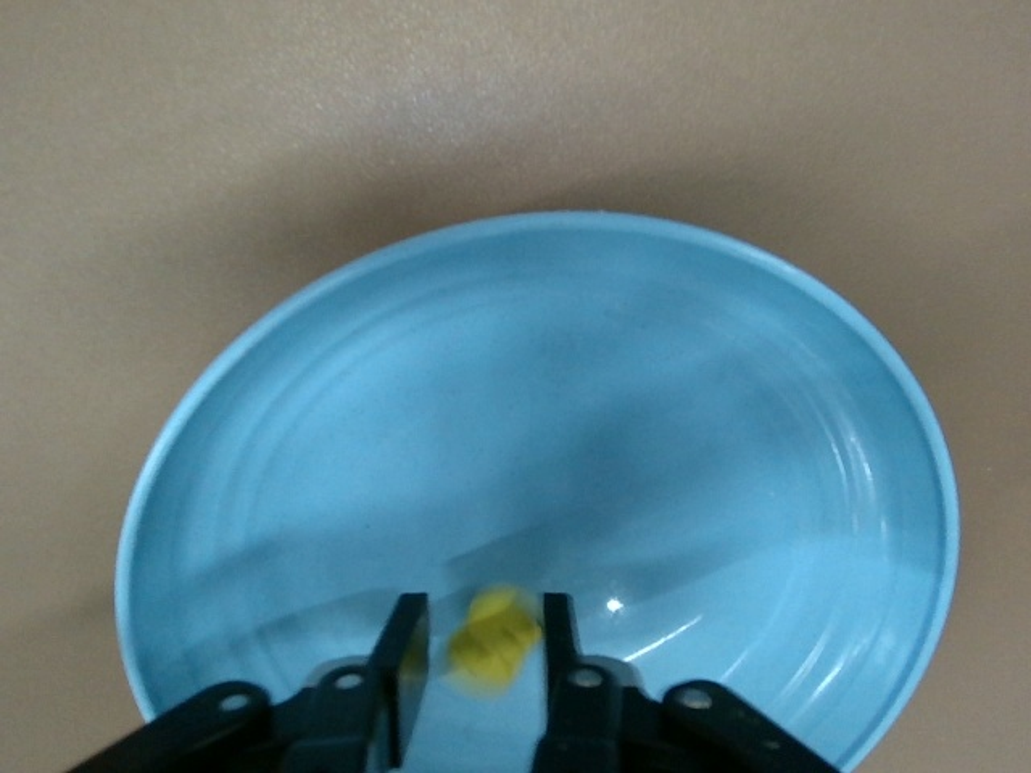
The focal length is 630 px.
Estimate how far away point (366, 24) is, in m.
0.123
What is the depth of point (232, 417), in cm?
13.1
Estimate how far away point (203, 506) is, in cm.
13.8
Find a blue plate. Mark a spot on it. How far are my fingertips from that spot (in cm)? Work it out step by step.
Where the fingertips would meet: at (481, 629), depth ≈ 16.4 cm
Blue plate: at (621, 411), depth ≈ 14.9 cm
Ahead = object depth - fingertip depth = 14.9 - 16.4 = -1.5 cm
Right of the fingertips ≈ 3.4 cm
Down from the fingertips ≈ -5.8 cm
Distance = √(ahead² + right² + down²) = √((-1.5)² + 3.4² + (-5.8)²) = 6.9 cm
